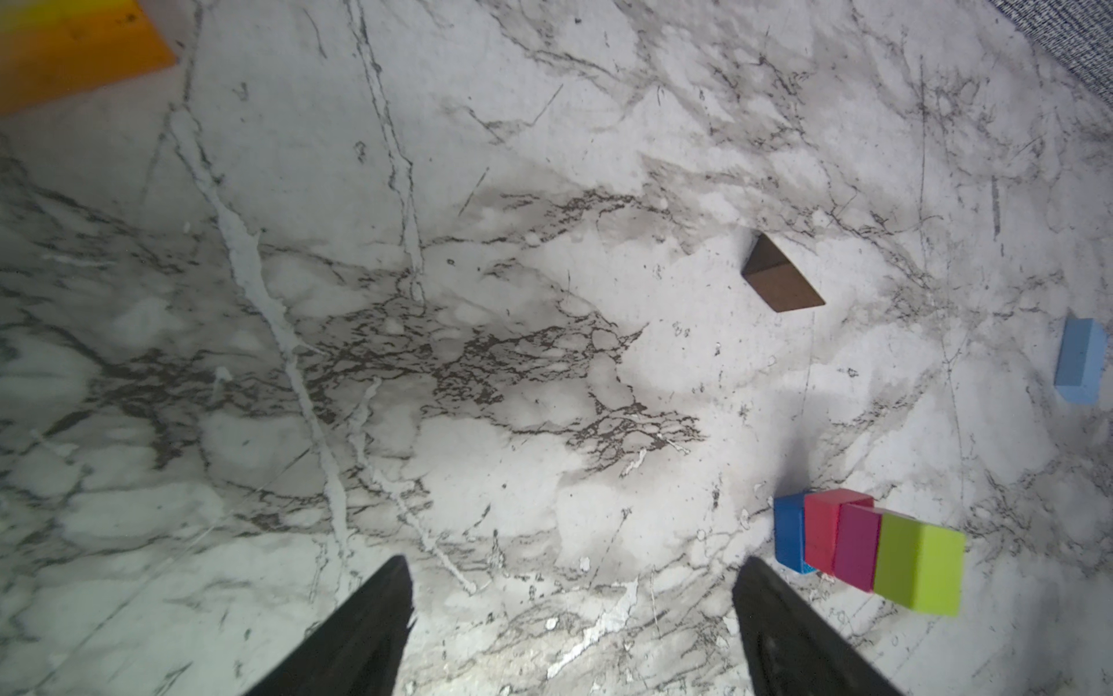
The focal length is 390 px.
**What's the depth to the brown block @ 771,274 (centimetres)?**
18.2 cm

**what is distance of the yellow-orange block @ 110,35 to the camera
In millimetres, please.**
100 mm

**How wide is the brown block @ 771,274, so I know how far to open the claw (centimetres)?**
2.3 cm

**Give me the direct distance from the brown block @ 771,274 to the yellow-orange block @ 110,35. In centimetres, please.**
23.0 cm

